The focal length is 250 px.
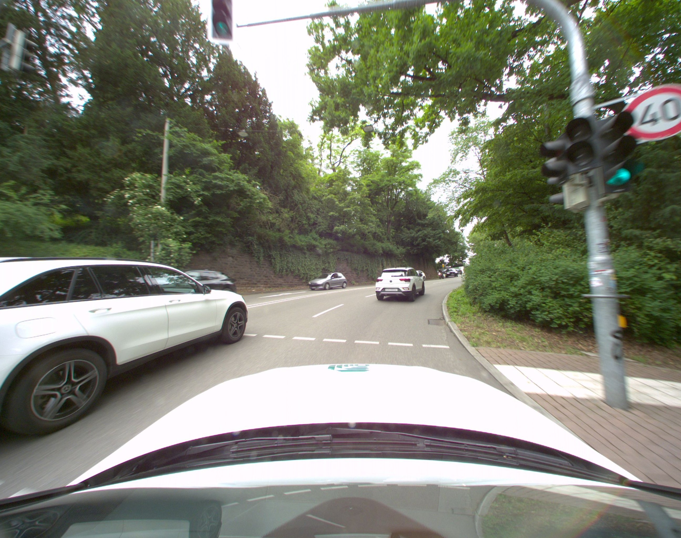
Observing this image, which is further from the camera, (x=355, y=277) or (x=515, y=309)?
(x=355, y=277)

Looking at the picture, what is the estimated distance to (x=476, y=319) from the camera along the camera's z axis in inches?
266

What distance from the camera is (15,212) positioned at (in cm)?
916

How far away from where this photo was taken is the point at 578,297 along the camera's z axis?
5.52m

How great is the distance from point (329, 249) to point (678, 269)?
22776 millimetres

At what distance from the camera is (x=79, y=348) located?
8.42ft

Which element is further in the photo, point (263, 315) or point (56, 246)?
point (56, 246)

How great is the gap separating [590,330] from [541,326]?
93 centimetres

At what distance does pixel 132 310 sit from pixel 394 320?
20.3ft

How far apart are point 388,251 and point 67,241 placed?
95.5ft

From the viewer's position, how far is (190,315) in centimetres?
403

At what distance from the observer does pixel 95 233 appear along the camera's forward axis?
15.2m

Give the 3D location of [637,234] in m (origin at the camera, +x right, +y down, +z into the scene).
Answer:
(6.77, -0.74, 5.90)

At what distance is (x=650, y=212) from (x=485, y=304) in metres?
4.15

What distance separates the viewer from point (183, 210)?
15.2m

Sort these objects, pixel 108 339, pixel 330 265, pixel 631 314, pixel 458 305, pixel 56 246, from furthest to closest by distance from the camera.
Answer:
pixel 330 265
pixel 56 246
pixel 458 305
pixel 631 314
pixel 108 339

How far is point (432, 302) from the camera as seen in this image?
1108 cm

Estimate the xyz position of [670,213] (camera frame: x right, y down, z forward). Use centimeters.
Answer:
(708, -115, 555)

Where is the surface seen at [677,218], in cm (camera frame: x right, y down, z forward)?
(804, -117, 615)

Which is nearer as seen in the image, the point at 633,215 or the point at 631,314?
the point at 631,314

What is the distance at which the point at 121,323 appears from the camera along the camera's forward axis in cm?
297

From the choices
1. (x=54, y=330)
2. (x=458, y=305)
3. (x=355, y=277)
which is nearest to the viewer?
(x=54, y=330)

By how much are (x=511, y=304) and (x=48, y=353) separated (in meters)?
8.22
